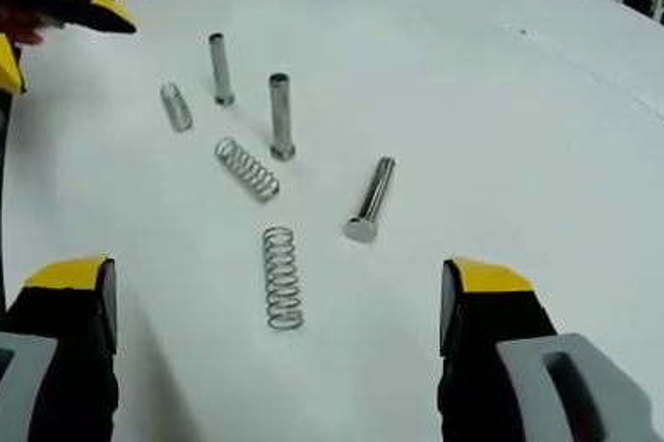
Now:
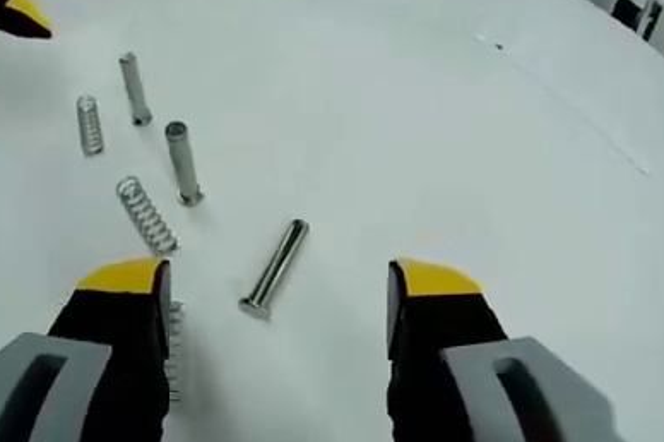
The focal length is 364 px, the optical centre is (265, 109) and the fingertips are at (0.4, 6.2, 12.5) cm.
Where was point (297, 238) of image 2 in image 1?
[387, 169]
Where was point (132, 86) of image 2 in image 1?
[219, 65]
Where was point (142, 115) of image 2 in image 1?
[225, 96]
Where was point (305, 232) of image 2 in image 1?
[392, 165]
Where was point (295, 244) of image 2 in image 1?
[386, 173]
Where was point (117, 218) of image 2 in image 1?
[216, 175]
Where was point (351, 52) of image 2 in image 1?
[397, 43]
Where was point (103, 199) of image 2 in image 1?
[194, 166]
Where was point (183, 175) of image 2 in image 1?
[280, 131]
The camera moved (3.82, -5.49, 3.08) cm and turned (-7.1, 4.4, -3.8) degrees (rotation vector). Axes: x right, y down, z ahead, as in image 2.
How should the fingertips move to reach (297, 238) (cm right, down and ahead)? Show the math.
In image 1: (387, 169)
Lens distortion: small
Corrected for the turn = (387, 169) rotated by (7.1, -4.4, 3.8) degrees = (353, 129)
Disparity in y = 129 - 238 = -109 px
Pixels from centre = 129 - 109 = 20 px
Depth = (focal length * move down - pixels from centre * move ahead) / disparity = (364 * (-5.49) - 20 * 3.08) / (-109) = (-1998.36 - 61.6) / (-109) = -2059.96 / (-109) = 18.9 cm
Right of the camera ≈ 1.8 cm
Down from the camera ≈ 7.1 cm
Offset = (right, down, depth) - fingertips = (1.8, 7.1, 18.9) - (0.4, 6.2, 12.5) = (1.4, 0.9, 6.4) cm
Is that point where the fingertips would close? no
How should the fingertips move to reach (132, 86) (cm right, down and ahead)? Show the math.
In image 1: (219, 65)
Lens distortion: small
Corrected for the turn = (219, 65) rotated by (7.1, -4.4, 3.8) degrees = (193, 13)
Disparity in y = 13 - 86 = -73 px
Pixels from centre = 13 - 109 = -96 px
Depth = (focal length * move down - pixels from centre * move ahead) / disparity = (364 * (-5.49) - (-96) * 3.08) / (-73) = (-1998.36 - (-295.68)) / (-73) = -1702.68 / (-73) = 23.3 cm
Right of the camera ≈ -9.0 cm
Down from the camera ≈ -1.5 cm
Offset = (right, down, depth) - fingertips = (-9.0, -1.5, 23.3) - (0.4, 6.2, 12.5) = (-9.4, -7.7, 10.8) cm
Is that point where the fingertips would close? no
